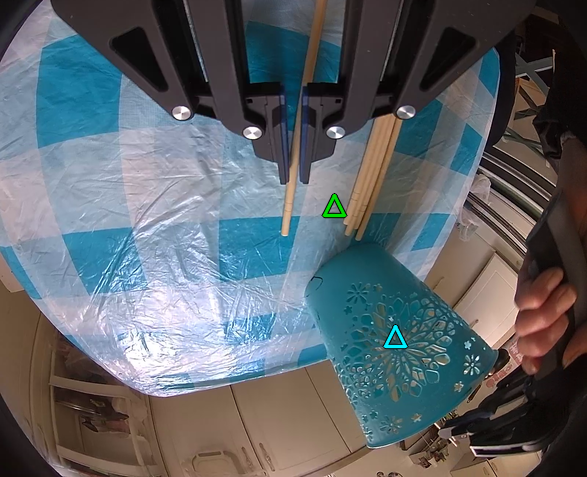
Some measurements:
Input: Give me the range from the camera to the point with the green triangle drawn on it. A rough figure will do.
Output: 16 cm
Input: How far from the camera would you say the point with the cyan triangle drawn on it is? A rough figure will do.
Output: 13 cm
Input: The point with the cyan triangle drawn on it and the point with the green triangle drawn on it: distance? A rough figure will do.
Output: 10 cm
